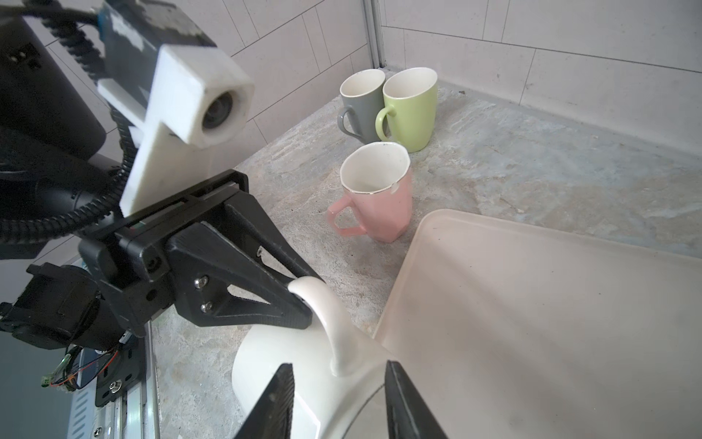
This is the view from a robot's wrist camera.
Depth of the pink mug seen at (376, 197) from the viewer?
Options: 0.15m | 0.29m | 0.54m

0.29m

What's the range from the camera to the surface at (227, 376)?
Options: 0.18m | 0.33m | 1.14m | 0.61m

0.33m

How far is the surface at (554, 376) from where the picture was taken?
Options: 0.11m | 0.23m

0.23m

Give me the range from the camera to the surface at (506, 330).
Options: 0.15m | 0.27m | 0.08m

0.27m

